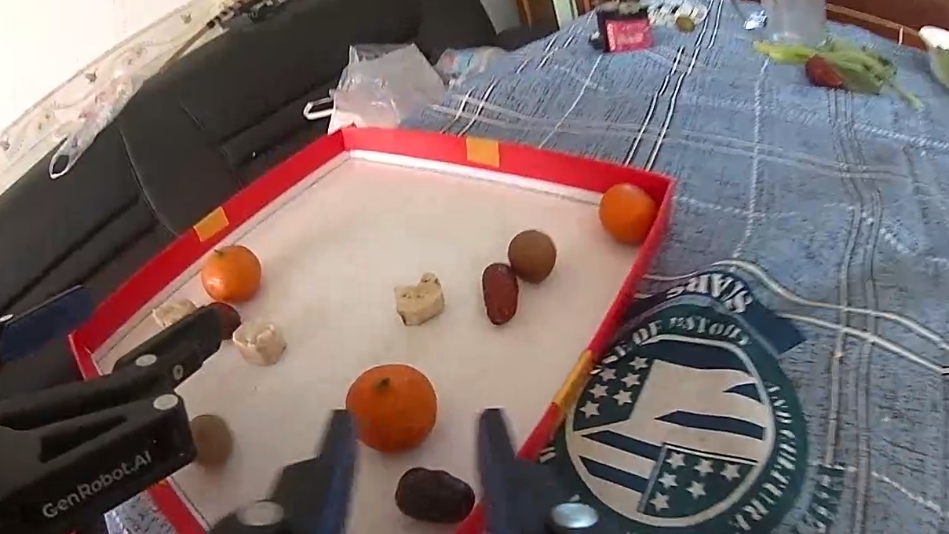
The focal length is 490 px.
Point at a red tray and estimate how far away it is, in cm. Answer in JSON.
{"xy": [341, 192], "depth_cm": 33.3}
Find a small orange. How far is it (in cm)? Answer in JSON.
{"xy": [389, 401], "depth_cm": 16.0}
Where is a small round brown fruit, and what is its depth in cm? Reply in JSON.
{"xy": [211, 433], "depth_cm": 18.2}
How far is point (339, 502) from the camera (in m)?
0.084
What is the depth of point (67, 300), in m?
0.181
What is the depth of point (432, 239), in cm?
26.6
